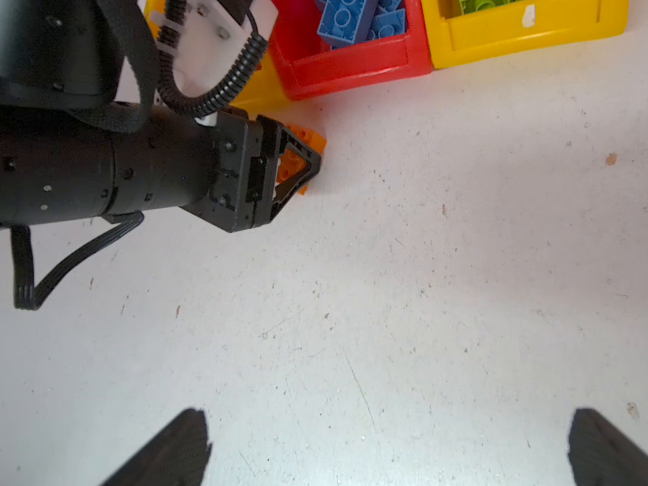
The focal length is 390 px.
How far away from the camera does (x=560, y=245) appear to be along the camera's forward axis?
22.6 cm

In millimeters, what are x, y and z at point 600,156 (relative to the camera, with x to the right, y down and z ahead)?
(176, -51, 222)

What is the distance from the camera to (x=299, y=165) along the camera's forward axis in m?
0.31

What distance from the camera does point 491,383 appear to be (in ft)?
0.77

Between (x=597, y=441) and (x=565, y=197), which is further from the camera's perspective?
(x=565, y=197)

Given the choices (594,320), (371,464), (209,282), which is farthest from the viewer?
(209,282)

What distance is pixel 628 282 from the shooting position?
204mm

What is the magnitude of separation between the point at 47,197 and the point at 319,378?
0.625ft

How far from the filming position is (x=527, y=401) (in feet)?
0.73

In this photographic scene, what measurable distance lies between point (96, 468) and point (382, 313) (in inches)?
11.13

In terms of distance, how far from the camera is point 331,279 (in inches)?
11.89

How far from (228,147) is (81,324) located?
0.29 meters

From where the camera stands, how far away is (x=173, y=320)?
0.37 metres

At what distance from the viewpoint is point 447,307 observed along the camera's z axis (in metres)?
0.26

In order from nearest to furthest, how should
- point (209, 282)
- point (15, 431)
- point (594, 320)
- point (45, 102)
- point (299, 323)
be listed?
point (45, 102) < point (594, 320) < point (299, 323) < point (209, 282) < point (15, 431)

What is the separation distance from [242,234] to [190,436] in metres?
0.27

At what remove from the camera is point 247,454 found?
1.017ft

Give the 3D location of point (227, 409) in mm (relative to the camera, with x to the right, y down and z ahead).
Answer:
(-70, 118, 326)

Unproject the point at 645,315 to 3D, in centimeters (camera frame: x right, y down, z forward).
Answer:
(18.1, 3.9, 19.8)

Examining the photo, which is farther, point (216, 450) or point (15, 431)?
point (15, 431)

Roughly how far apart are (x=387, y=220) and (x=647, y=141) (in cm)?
17.5

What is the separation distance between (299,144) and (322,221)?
2.36 inches
